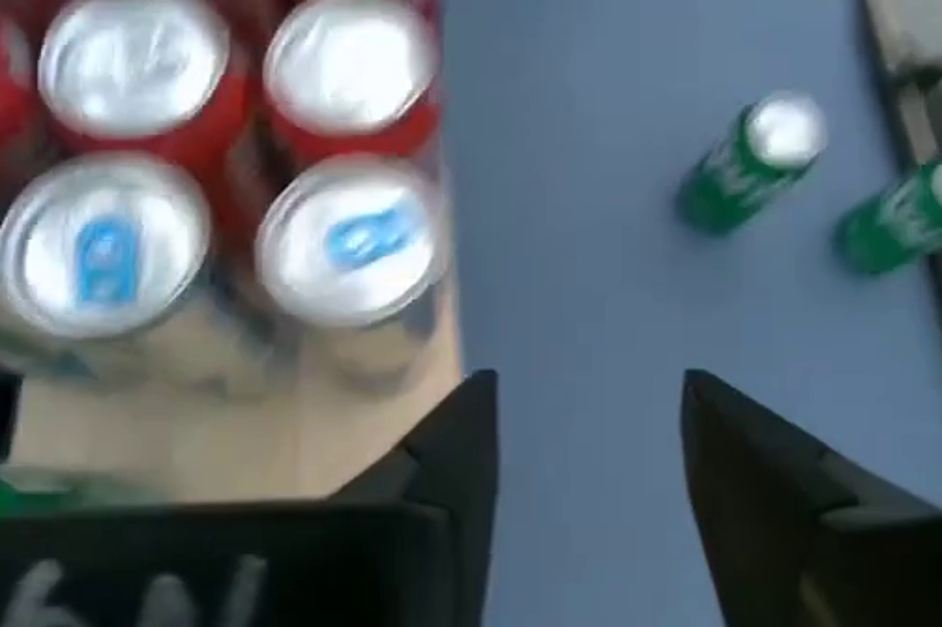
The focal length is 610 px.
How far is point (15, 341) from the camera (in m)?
0.201
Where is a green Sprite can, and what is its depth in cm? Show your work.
Position in the image: (766, 152)
Edge pixels: (727, 138), (780, 191)
Span in pixels = √((780 - 727)² + (191 - 138)²) = 75 px
Physical span ≈ 5.4 cm
Distance from the camera = focal length · physical span / span in pixels = 610 · 5.4 / 75 = 43.9 cm
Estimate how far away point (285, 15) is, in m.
0.270
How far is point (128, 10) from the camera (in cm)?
20.2
